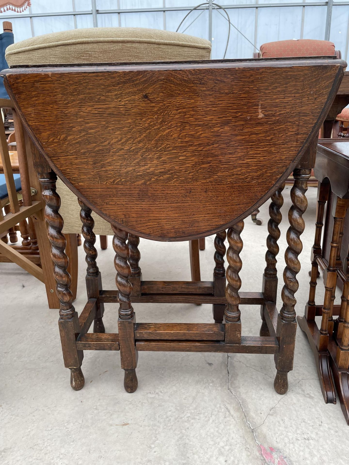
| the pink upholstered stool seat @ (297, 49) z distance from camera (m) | 2.873 |
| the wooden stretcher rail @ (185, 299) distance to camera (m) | 1.396 |
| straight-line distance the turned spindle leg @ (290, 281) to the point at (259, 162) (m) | 0.291 |
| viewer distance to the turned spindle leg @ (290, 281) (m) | 1.148 |
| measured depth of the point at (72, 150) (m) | 1.030 |
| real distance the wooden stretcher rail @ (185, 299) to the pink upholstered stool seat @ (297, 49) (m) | 2.019 |
